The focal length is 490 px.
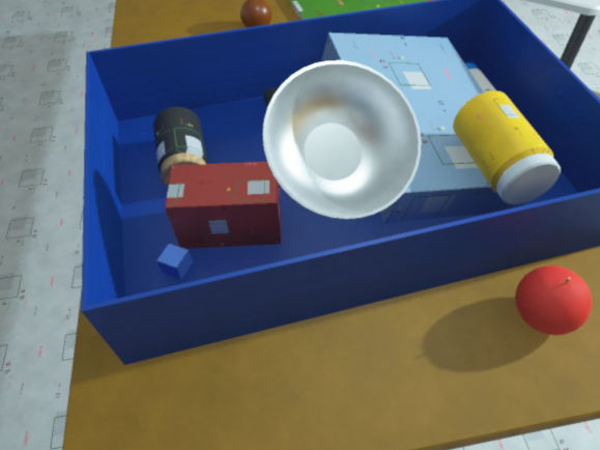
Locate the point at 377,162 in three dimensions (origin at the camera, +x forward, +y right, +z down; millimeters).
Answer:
(553, 88, -71)

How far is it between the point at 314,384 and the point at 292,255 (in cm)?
15.9

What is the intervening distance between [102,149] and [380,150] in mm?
341

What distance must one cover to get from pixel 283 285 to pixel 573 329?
0.980 ft

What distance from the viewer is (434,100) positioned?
638mm

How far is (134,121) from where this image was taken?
752mm

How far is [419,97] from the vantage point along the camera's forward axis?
634 mm

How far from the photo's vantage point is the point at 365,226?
2.029ft

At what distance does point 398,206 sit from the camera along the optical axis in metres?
0.55

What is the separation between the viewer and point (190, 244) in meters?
0.60

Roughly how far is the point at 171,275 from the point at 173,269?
19 millimetres

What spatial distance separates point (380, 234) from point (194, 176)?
0.24 metres

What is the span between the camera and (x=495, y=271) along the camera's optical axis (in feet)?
1.88

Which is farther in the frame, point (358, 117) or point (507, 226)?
point (358, 117)

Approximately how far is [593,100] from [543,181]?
6.47 inches

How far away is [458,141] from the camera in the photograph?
596 millimetres

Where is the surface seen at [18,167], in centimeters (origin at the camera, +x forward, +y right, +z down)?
(175.6, -99.2, -20.3)

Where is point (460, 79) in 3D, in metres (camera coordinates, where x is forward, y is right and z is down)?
(0.679, 0.225, -0.204)

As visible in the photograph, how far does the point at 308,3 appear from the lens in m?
0.94
